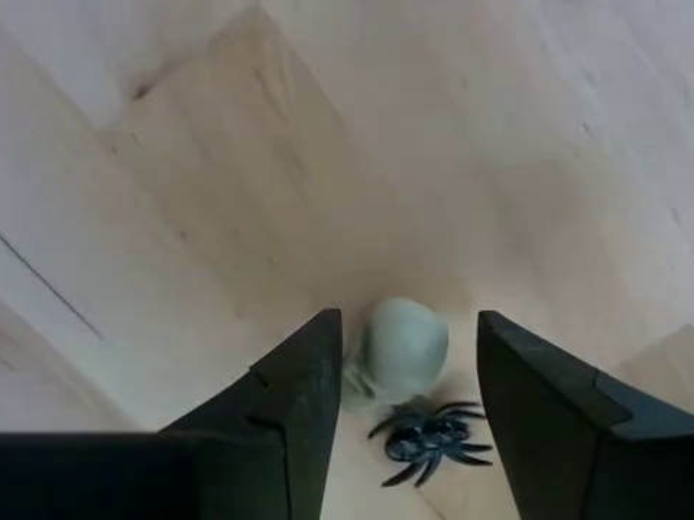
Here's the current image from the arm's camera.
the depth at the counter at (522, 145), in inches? Seen from the camera, the counter at (522, 145) lies at a depth of 4.0 inches.
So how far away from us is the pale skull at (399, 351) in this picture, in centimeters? Measured from the camera, the pale skull at (399, 351) is 10.5 centimeters away.
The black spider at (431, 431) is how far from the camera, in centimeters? In this image, the depth of the black spider at (431, 431) is roughly 12.2 centimeters.
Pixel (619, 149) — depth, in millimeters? The estimated depth of pixel (619, 149) from the camera is 103 millimeters.
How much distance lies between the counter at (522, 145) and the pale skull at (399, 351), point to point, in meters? The Euclidean distance from the counter at (522, 145) to the pale skull at (399, 351) measures 0.054 meters.
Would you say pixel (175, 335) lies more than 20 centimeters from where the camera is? Nope.
